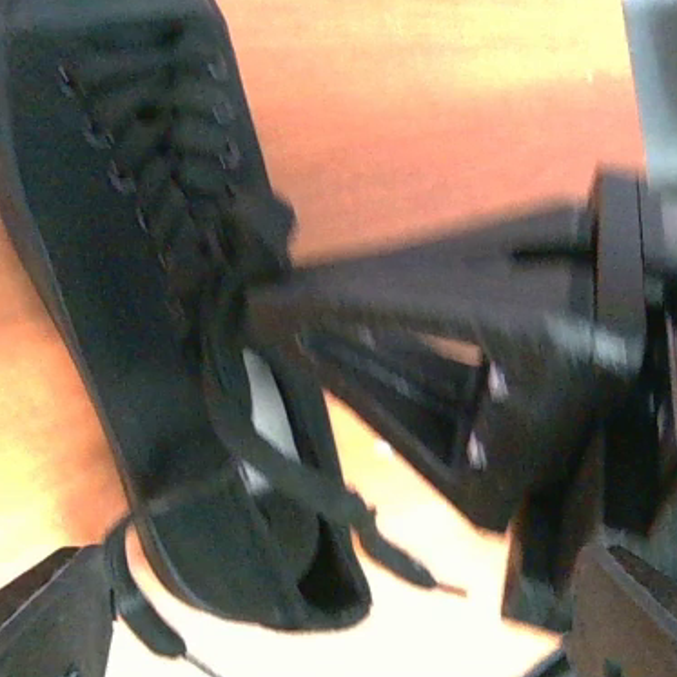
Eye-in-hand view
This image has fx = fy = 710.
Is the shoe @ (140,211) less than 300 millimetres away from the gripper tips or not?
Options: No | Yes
Yes
